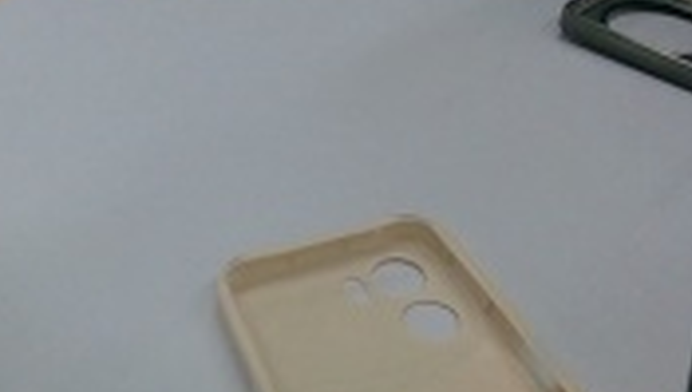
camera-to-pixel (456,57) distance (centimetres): 41.7
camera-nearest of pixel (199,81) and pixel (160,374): pixel (160,374)
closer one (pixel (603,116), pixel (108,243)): pixel (108,243)
